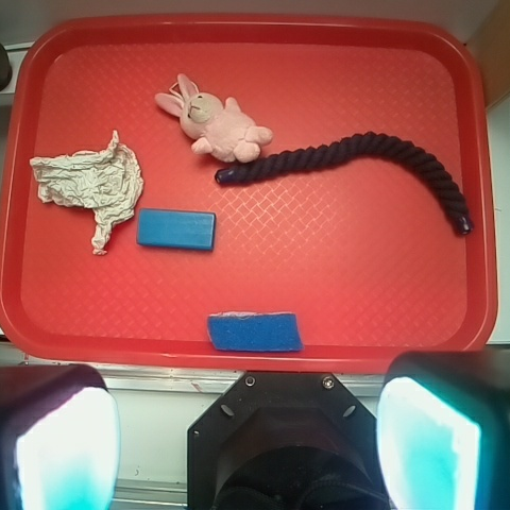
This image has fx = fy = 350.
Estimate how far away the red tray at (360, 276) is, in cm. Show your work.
Actual span ≈ 42.5 cm
Edges: (3, 186), (492, 198)
Apparent span = √((492 − 3)² + (198 − 186)²) = 489 px
Depth = focal length × actual span ÷ apparent span = 350 × 42.5 ÷ 489 = 30.4 cm
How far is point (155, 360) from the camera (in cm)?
28.3
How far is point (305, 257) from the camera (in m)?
0.296
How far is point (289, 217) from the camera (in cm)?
30.0
